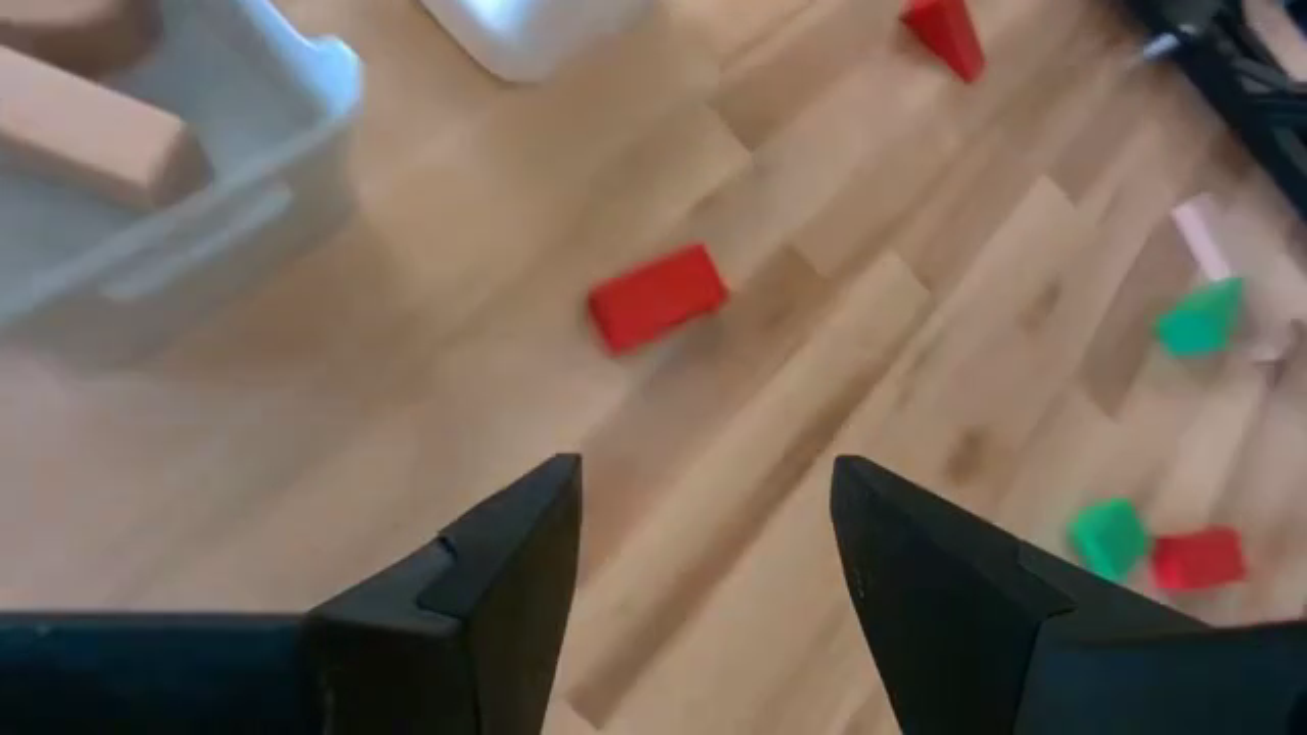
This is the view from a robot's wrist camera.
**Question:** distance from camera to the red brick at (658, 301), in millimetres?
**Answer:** 297 millimetres

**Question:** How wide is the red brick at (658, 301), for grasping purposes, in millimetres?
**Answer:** 32 millimetres

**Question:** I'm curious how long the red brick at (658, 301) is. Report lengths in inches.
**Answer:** 2.5 inches

